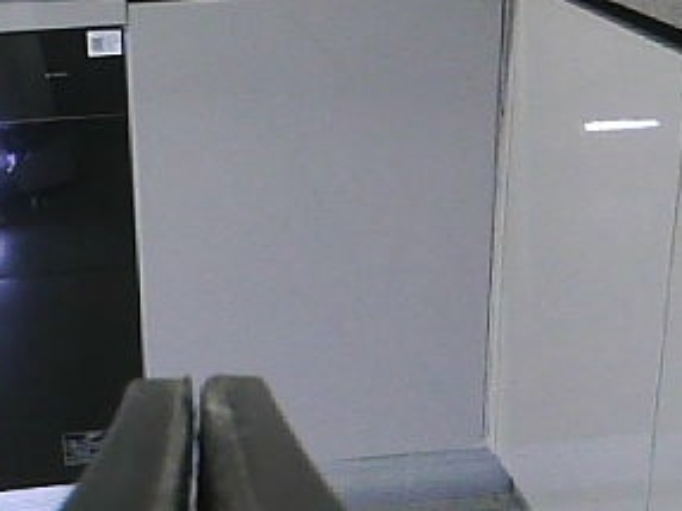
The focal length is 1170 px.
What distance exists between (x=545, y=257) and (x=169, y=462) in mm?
1343

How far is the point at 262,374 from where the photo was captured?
1.59m

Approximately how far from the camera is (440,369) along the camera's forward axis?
1.64 meters

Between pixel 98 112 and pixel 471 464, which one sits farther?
pixel 471 464

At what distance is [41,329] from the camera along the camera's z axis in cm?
149.8

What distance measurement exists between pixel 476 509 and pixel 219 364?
44.1 cm

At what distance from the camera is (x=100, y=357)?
1533 mm

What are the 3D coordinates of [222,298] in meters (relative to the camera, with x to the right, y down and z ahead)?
(-0.153, 0.056, 1.531)

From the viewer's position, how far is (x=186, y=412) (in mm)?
108

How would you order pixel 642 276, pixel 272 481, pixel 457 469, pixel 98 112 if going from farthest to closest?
pixel 457 469 → pixel 98 112 → pixel 642 276 → pixel 272 481

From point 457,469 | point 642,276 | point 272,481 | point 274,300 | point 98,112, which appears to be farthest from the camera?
point 457,469

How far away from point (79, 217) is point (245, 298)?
24.2 centimetres

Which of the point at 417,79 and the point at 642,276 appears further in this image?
the point at 417,79

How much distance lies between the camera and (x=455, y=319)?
5.294ft

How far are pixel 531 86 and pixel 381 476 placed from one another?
1.991ft

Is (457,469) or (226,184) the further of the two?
(457,469)

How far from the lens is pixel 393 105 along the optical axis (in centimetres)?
146.9

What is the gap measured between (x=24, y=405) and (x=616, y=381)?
0.74 metres

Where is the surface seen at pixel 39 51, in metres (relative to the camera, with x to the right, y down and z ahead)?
(-0.353, -0.240, 1.356)

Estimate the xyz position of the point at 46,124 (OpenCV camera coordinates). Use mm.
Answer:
(-353, -156, 1393)

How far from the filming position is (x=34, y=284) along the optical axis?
147.1cm

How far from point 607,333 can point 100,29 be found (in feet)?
2.15

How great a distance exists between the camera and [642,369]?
3.944 ft
